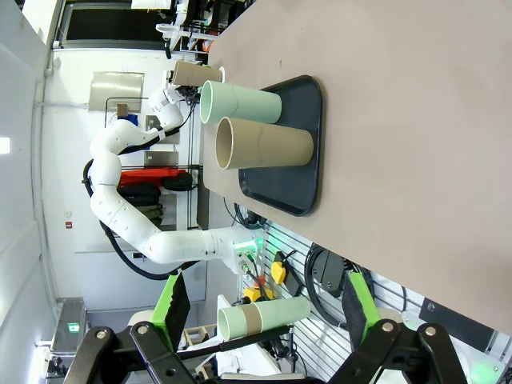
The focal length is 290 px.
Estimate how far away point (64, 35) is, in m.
3.23
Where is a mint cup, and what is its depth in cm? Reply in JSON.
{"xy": [240, 102], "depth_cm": 53.9}
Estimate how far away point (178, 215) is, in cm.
447.2
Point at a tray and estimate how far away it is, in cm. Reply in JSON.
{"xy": [300, 192], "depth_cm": 54.6}
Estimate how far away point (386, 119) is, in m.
0.35
